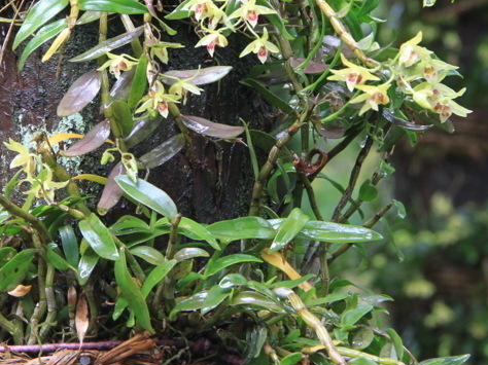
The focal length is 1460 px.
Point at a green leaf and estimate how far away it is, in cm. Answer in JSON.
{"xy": [338, 232], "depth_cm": 71.1}
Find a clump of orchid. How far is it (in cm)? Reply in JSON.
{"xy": [404, 82], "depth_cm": 69.0}
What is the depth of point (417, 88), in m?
0.691
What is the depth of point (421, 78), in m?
0.693
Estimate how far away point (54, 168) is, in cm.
69.6
